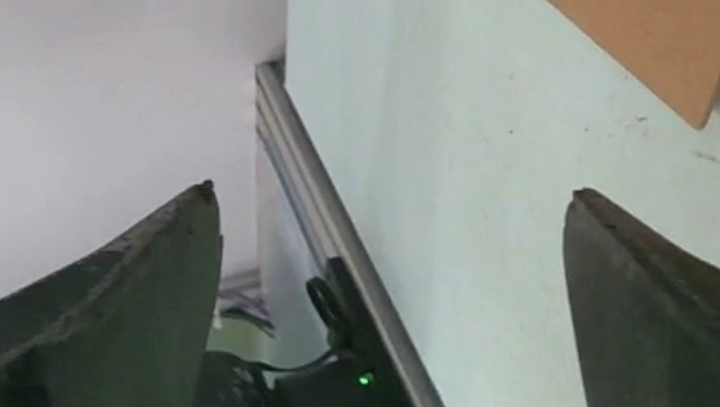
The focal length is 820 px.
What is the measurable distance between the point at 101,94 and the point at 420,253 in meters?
0.362

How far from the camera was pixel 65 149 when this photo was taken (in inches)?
27.96

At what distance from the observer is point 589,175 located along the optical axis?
277 mm

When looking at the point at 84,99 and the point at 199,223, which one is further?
the point at 84,99

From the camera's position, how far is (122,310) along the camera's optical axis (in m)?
0.098

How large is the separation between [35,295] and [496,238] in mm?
276

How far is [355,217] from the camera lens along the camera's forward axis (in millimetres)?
543

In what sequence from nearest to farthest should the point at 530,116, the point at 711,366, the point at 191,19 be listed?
the point at 711,366 → the point at 530,116 → the point at 191,19

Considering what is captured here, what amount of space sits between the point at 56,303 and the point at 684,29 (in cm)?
18.1

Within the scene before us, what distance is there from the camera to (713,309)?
0.294 feet

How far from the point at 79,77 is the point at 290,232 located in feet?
0.708

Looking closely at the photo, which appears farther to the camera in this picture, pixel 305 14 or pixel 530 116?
pixel 305 14

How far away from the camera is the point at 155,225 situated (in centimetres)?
12.0

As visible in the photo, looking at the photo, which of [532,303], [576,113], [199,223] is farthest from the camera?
[532,303]

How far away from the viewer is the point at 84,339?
0.087 meters

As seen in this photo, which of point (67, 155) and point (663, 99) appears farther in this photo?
point (67, 155)

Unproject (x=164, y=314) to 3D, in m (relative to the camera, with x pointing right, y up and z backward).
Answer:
(-0.026, -0.015, -0.115)

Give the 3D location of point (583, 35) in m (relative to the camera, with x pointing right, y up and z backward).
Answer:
(0.073, 0.055, -0.260)

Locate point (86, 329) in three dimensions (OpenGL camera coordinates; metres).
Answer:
(-0.028, -0.013, -0.087)

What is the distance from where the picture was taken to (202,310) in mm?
137

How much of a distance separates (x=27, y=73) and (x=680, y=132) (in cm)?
55.1

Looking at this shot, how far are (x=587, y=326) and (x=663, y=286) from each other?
0.037 meters

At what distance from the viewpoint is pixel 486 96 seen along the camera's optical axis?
33.3 cm
